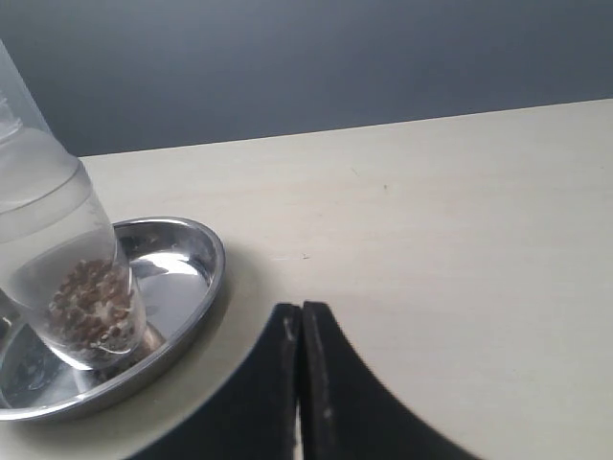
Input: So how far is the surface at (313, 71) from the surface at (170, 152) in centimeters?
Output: Around 31.5cm
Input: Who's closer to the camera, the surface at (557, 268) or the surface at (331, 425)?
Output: The surface at (331, 425)
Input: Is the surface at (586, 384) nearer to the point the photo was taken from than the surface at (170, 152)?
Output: Yes
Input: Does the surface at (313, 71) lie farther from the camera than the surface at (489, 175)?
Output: Yes
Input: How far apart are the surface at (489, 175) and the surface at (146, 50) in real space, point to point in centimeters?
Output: Around 71.2cm
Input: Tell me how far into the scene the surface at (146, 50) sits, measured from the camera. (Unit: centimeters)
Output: Around 91.0cm
